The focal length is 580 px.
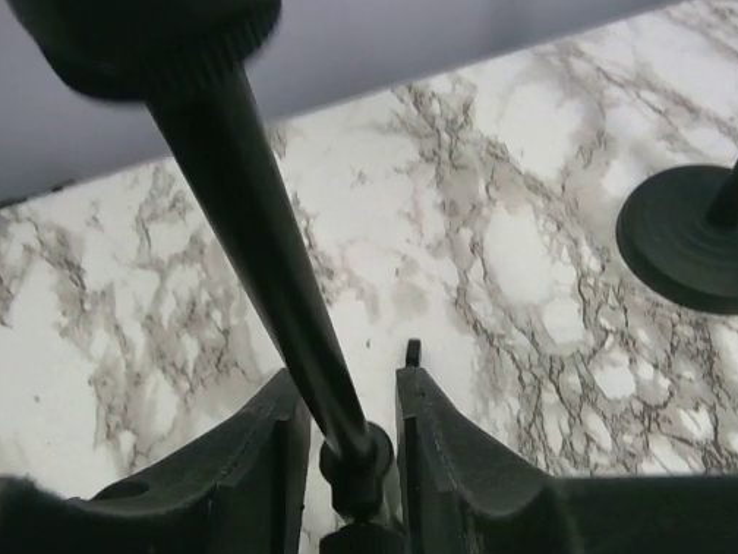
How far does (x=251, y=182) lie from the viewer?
0.210ft

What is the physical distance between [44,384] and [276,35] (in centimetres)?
30.5

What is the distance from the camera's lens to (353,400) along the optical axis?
0.118 m

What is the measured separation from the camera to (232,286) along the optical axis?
37.9 cm

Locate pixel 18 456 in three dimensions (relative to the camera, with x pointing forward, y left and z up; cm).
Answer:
(32.6, 20.2, -10.3)

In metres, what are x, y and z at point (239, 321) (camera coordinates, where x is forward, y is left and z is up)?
(0.362, 0.082, -0.028)

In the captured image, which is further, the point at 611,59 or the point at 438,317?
the point at 611,59

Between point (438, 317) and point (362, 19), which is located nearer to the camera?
point (438, 317)

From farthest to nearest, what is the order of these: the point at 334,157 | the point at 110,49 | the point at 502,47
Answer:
the point at 502,47 → the point at 334,157 → the point at 110,49

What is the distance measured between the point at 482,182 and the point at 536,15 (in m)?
0.221

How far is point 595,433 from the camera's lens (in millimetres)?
295

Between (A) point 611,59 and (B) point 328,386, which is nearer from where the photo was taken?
(B) point 328,386

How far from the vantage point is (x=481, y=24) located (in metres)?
0.515

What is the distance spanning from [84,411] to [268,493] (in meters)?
0.299

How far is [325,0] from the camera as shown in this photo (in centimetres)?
45.5

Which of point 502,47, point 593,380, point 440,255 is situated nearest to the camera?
point 593,380

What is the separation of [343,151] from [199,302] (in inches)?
6.23

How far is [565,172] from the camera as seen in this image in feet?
1.325

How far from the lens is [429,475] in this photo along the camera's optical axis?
7.7cm

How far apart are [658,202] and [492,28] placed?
9.89 inches

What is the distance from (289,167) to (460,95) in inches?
5.86

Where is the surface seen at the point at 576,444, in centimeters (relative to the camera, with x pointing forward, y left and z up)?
(29.3, -10.8, -8.7)

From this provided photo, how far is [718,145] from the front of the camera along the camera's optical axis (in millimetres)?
403
